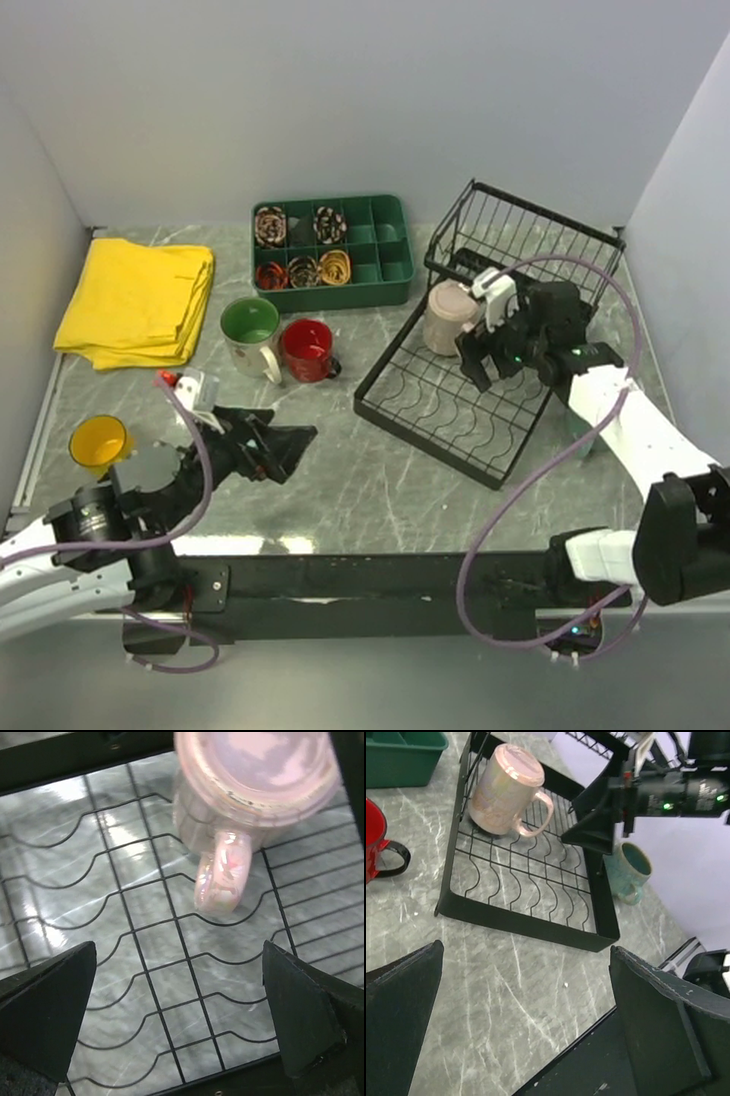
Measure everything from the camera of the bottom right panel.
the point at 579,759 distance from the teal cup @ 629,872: 46.5 cm
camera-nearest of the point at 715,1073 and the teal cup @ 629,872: The point at 715,1073
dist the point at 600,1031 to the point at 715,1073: 42.4 cm
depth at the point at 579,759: 86.4 cm
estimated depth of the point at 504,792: 44.1 cm
